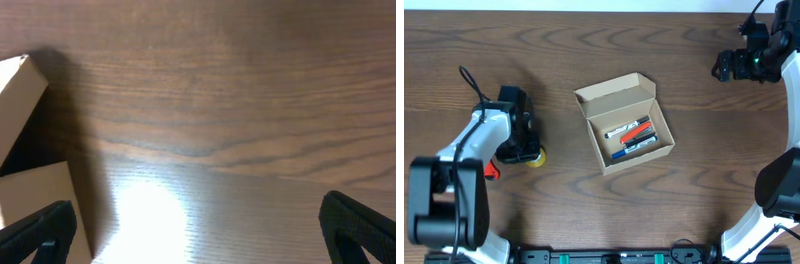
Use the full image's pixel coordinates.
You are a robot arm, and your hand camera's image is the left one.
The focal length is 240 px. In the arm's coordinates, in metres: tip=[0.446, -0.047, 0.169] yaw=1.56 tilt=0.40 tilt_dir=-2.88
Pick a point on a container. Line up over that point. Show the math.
Container: at (23, 198)
Spot straight below the gripper: (208, 155)
Offset right in the image ~ -0.171 m
Offset up in the image ~ -0.037 m
Image right, in the arm's axes = (cos(yaw), sin(yaw)) = (cos(1.56), sin(1.56)) = (0.011, 1.000)
Image up, in the arm's axes = (-sin(yaw), cos(yaw)) = (-1.000, 0.011)
Move = offset right * image right + offset up * image up = -0.171 * (0.011, 1.000) + (-0.037) * (-1.000, 0.011) = (0.035, -0.171) m
Goal = tip + move = (0.446, -0.047) + (0.035, -0.171) = (0.481, -0.218) m
Distance to move = sqrt(0.035**2 + (-0.171)**2) = 0.175 m
Already lined up (within 0.02 m)? 0.175 >= 0.02, so no
